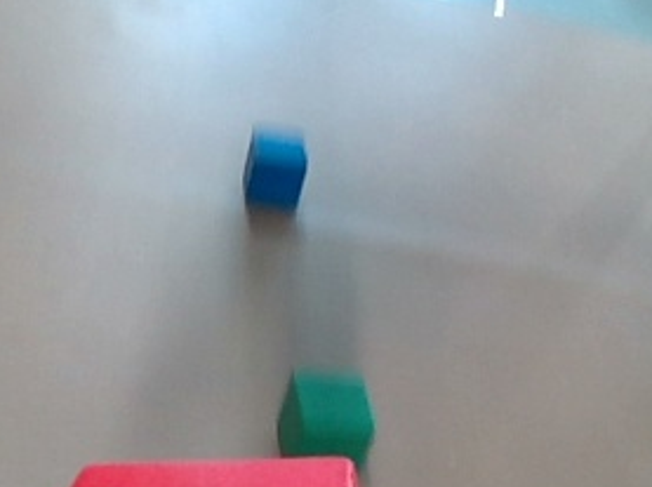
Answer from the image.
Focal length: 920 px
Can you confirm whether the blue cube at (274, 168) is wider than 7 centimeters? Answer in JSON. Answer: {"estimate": false}
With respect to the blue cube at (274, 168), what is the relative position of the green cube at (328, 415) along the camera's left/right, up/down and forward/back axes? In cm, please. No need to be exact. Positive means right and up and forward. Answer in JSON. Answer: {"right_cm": 3, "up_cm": -18, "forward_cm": -25}
